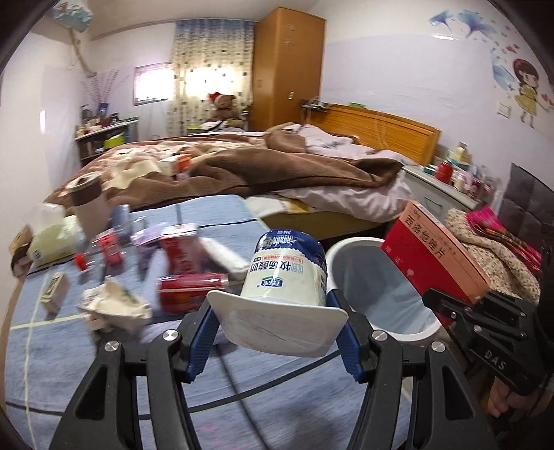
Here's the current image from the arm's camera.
Of the two, the brown blanket located at (x=242, y=165) and the red can located at (x=187, y=294), the farther is the brown blanket.
Between pixel (x=345, y=124) and pixel (x=403, y=240), the one closer to the camera is pixel (x=403, y=240).
Of pixel (x=267, y=191) and pixel (x=161, y=375), the lower depth value goes to pixel (x=161, y=375).
Looking through the camera, pixel (x=340, y=332) is about 8.7 centimeters away.
From the look of it, pixel (x=144, y=134) is 202.6 centimeters from the camera.
